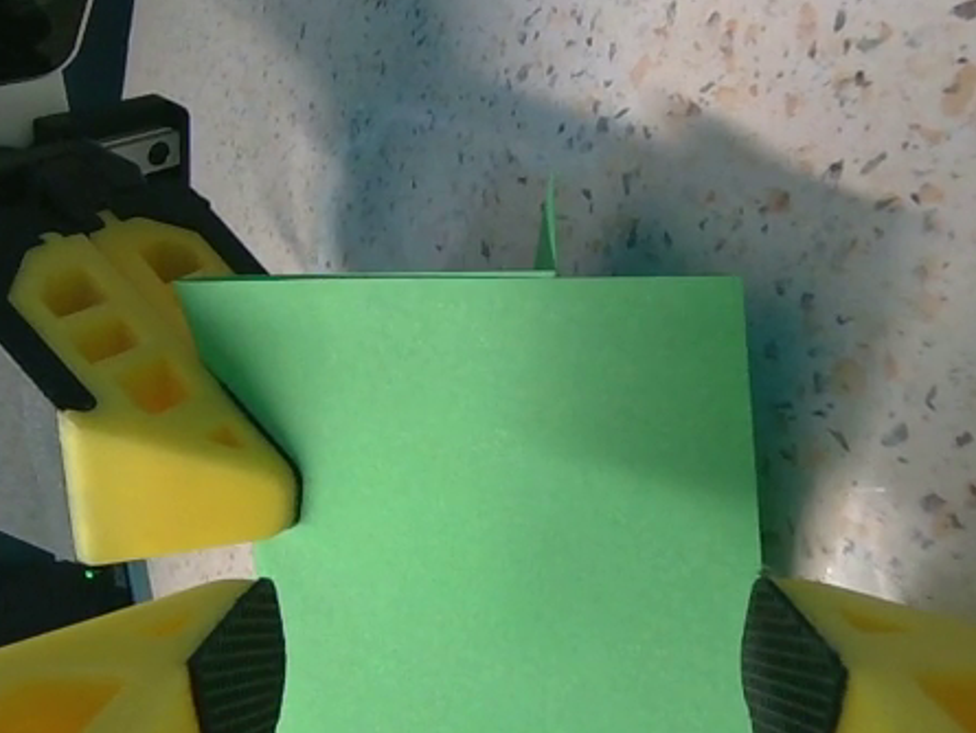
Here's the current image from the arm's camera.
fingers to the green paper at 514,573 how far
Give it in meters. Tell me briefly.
Something like 0.033 m.
